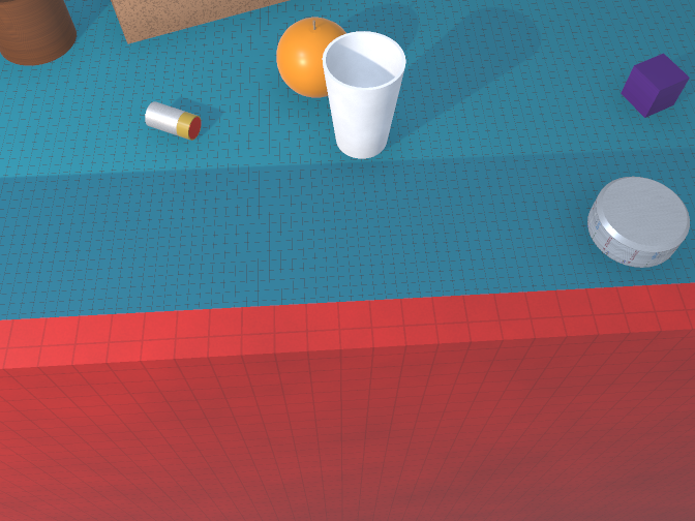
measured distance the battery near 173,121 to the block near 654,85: 49.1 cm.
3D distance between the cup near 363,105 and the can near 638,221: 27.1 cm.
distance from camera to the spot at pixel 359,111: 62.5 cm.
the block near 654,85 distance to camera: 69.6 cm.
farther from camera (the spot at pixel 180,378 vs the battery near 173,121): The battery near 173,121.
